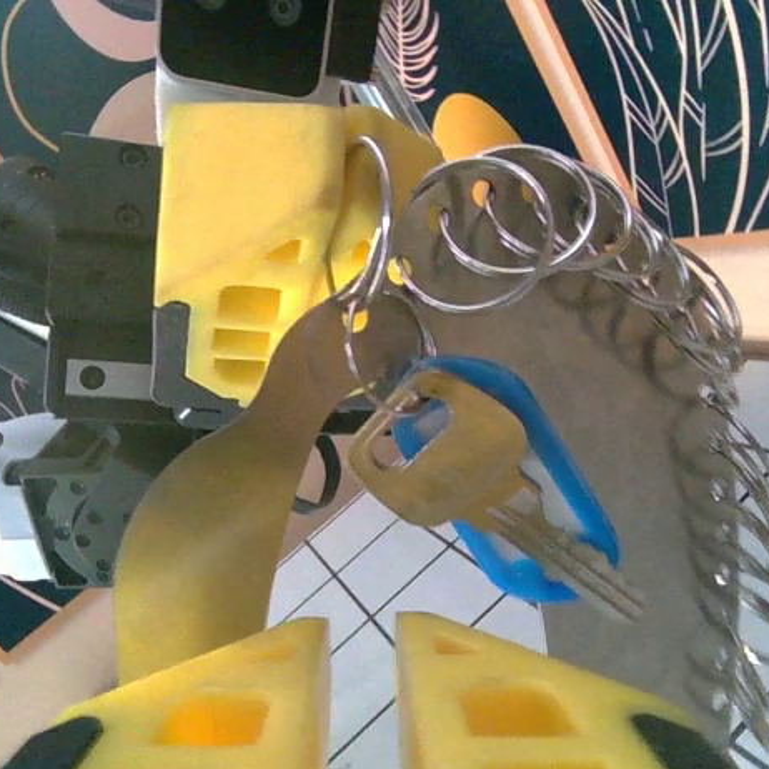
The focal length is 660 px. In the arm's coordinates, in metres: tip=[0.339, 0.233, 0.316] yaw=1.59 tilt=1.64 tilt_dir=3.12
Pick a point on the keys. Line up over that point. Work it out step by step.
Keys: pixel (448, 458)
Spot straight below the gripper: below the image
Offset right in the image ≈ 0.023 m
Offset up in the image ≈ 0.013 m
Image right, in the arm's axes = (cos(yaw), sin(yaw)) = (cos(1.59), sin(1.59)) = (-0.019, 1.000)
Image up, in the arm's axes = (-sin(yaw), cos(yaw)) = (-1.000, -0.019)
Move = offset right × image right + offset up × image up = 0.023 × (-0.019, 1.000) + 0.013 × (-1.000, -0.019) = (-0.013, 0.023) m
Target = tip + move = (0.339, 0.233) + (-0.013, 0.023) = (0.326, 0.256) m
Length of the move = √((-0.013)² + 0.023²) = 0.026 m
Lined up to begin with (within 0.02 m)? 0.026 ≥ 0.02, so no
